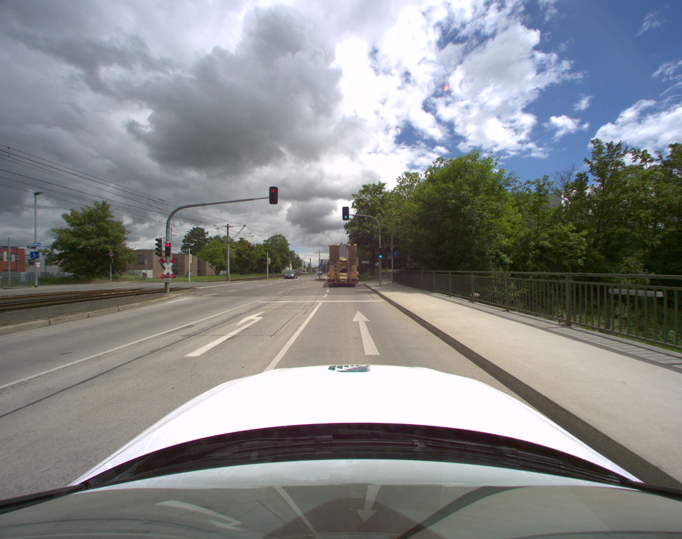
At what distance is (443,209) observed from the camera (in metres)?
16.2

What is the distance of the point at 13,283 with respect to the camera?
73.6ft

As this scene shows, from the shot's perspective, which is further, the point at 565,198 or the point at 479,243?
the point at 565,198

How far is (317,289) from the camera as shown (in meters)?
19.0

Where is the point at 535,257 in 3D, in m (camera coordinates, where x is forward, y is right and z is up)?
(19.74, 14.63, 0.78)

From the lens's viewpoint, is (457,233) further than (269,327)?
Yes

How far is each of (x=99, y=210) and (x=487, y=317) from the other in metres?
40.9

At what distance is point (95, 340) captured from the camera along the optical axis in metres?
5.84

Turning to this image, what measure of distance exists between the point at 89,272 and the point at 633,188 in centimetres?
5075

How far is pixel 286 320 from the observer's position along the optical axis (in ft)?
25.6

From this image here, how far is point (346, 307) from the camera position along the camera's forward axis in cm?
1018

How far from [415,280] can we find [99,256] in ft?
117

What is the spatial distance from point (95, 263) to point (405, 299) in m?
36.3

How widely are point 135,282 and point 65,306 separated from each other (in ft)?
79.4

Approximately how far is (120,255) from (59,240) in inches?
206

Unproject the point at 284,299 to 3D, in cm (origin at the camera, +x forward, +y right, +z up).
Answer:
(1332, -319, -162)

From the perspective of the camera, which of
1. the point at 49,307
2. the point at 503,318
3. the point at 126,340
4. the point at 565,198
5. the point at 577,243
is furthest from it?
the point at 565,198

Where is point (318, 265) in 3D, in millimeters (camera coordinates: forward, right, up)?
(38078, -4022, 398)

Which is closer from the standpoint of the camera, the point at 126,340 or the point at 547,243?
the point at 126,340

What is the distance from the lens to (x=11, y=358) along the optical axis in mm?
4653

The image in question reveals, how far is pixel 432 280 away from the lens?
14.4 metres

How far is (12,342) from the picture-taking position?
5799mm

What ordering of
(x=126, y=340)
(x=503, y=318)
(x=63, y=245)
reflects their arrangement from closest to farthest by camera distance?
(x=126, y=340) < (x=503, y=318) < (x=63, y=245)
